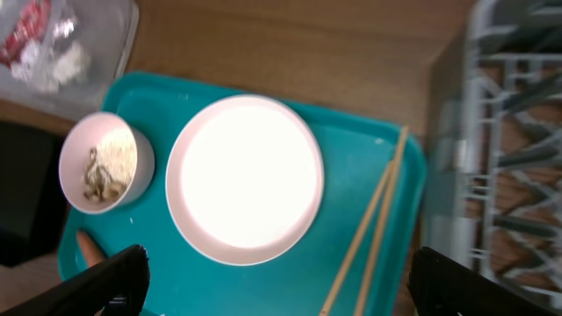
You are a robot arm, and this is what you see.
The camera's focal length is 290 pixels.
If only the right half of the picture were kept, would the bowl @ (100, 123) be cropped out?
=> yes
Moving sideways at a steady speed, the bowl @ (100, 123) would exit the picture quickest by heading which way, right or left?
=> left
